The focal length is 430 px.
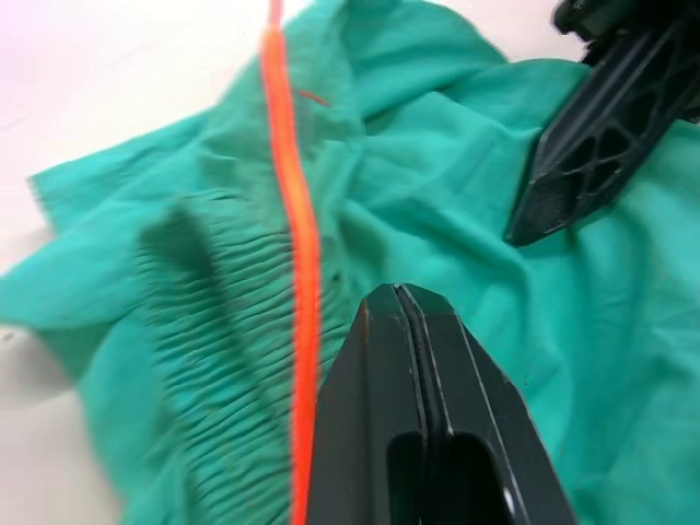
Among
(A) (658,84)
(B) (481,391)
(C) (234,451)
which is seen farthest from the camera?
(A) (658,84)

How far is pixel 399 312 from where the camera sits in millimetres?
77

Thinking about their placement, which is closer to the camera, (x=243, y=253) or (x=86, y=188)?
(x=243, y=253)

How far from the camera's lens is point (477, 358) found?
0.222ft

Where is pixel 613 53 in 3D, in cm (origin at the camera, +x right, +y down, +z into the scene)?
(8.4, -6.6, 13.4)

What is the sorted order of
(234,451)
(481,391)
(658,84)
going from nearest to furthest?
(481,391) < (234,451) < (658,84)

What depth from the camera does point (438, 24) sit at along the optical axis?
157 millimetres

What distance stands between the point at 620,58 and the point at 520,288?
80 millimetres

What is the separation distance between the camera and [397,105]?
15.4cm

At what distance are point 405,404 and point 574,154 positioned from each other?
103mm

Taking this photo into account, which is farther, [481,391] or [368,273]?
[368,273]

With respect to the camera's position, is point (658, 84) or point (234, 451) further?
point (658, 84)

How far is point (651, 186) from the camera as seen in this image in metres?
0.128

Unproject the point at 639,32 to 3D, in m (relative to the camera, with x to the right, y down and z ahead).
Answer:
(0.090, -0.072, 0.132)

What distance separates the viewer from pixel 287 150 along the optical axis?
0.398 feet

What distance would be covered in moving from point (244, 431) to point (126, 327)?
0.046m

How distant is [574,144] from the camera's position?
0.126 meters

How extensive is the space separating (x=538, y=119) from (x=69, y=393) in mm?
164

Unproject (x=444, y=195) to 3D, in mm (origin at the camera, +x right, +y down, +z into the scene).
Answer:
(29, -20, 128)

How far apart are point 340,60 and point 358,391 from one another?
113 millimetres

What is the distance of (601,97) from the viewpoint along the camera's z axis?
0.129m

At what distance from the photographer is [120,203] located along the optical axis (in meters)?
0.138

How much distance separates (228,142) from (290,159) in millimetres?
20
